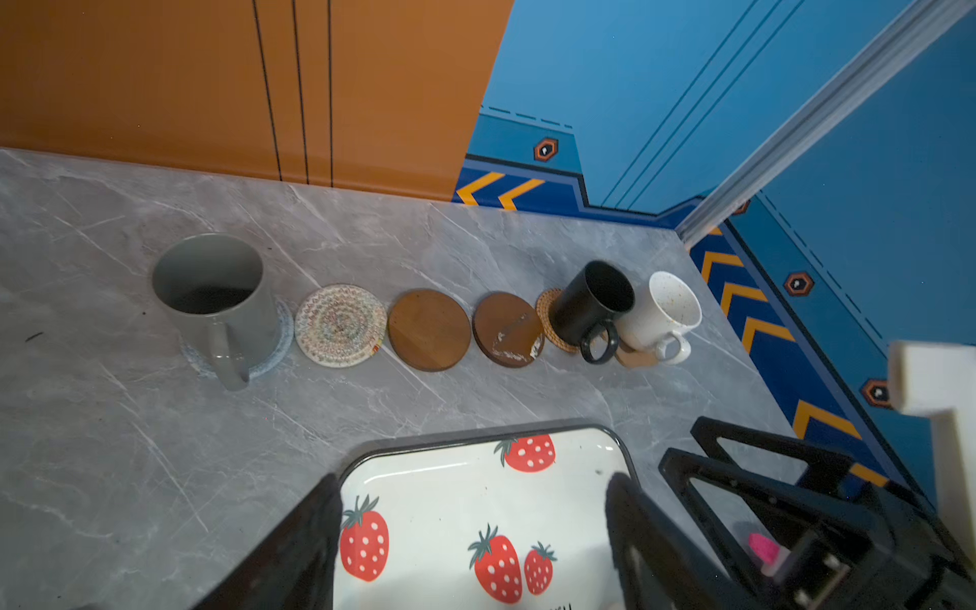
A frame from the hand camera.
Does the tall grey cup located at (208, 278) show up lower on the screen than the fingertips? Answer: No.
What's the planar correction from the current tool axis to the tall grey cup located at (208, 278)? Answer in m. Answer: Left by 0.247 m and down by 0.040 m.
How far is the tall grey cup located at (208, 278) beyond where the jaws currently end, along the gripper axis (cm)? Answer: 23.7 cm.
